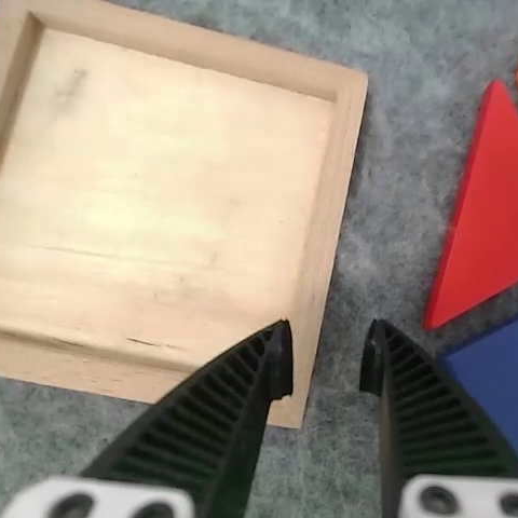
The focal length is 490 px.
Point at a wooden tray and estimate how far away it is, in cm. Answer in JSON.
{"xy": [161, 162], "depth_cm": 16.5}
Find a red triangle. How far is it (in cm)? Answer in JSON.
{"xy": [516, 223], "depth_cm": 17.3}
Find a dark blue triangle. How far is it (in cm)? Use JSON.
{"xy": [500, 364], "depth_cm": 16.5}
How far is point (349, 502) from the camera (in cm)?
15.9
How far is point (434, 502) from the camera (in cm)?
7.3
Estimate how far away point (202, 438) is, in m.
0.088
